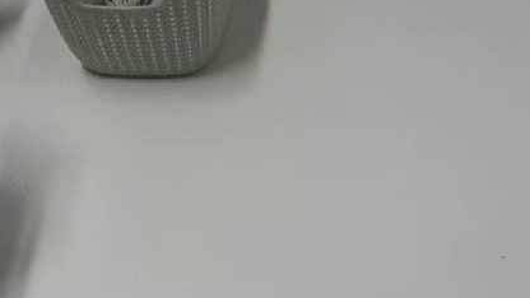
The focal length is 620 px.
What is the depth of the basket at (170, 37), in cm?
48.9
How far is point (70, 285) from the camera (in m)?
0.404
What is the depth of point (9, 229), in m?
0.438
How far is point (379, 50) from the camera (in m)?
0.528
